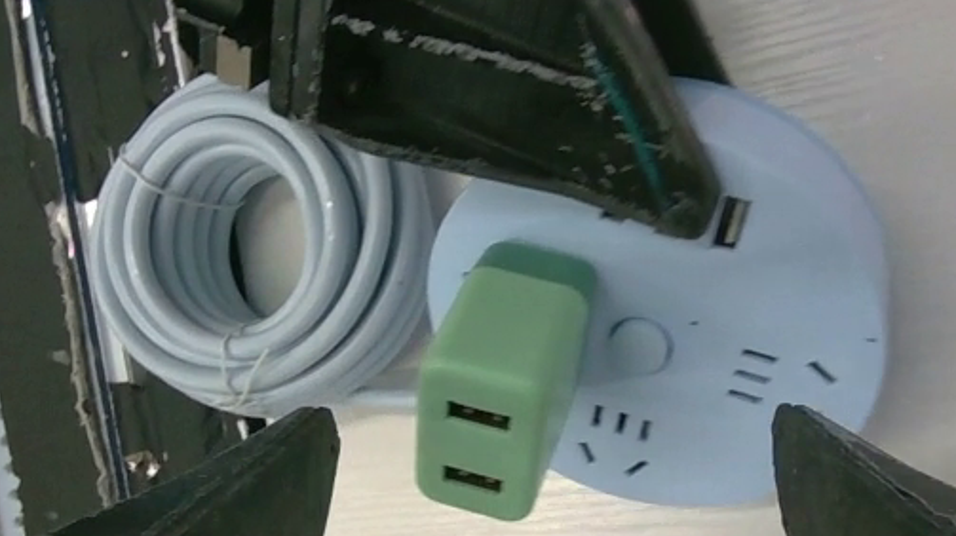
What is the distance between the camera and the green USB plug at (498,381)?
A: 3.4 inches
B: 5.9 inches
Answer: B: 5.9 inches
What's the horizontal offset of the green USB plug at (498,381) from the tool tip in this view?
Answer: left: 0.4 inches
